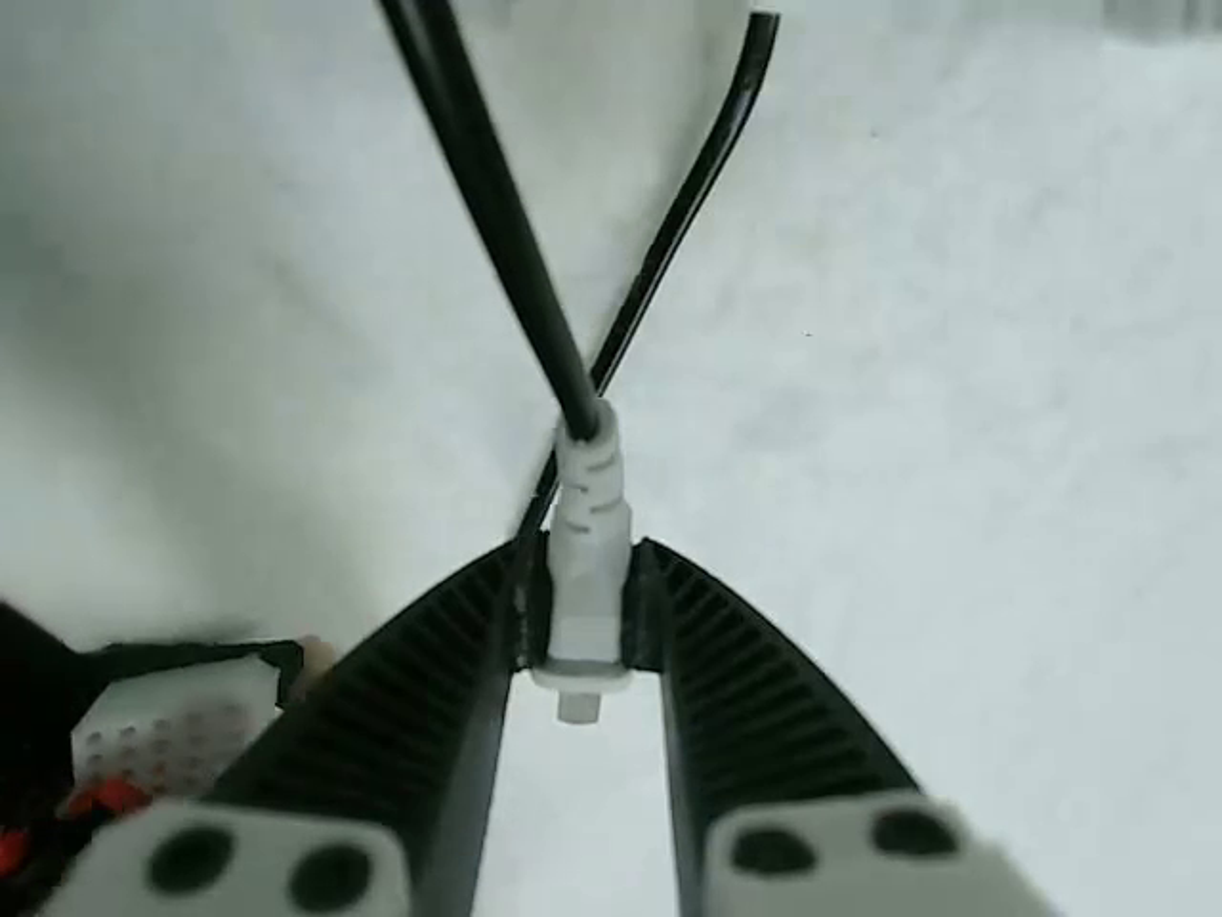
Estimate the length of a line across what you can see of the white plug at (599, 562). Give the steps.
Real span ≈ 1.2 cm
Opposite edges: (548, 561), (628, 563)
Span in the image = √((628 - 548)² + (563 - 561)²) = 80 px
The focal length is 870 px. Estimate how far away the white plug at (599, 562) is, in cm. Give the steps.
Depth = focal length · real span / span in the image = 870 · 1.2 / 80 = 13.1 cm
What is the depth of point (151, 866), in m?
0.07
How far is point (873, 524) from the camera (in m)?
0.21
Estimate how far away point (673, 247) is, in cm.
17.8
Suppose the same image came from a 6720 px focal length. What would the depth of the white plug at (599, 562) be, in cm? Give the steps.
Depth = focal length · real span / span in the image = 6720 · 1.2 / 80 = 100.8 cm
